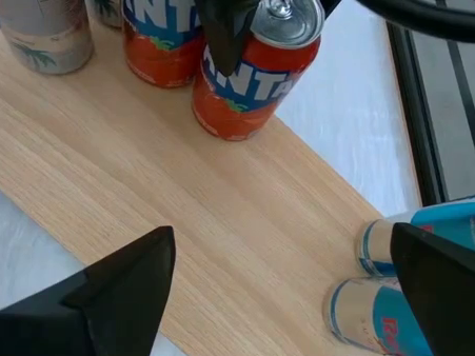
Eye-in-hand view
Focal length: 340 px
Which side of the red Fanta can at pixel [237, 99], right or left in the camera view, faces away from the silver can at pixel [43, 25]?
Answer: right
If the silver can at pixel [43, 25] swapped spots with whatever lies at the centre of the frame, would the centre item head left or right?
Answer: left
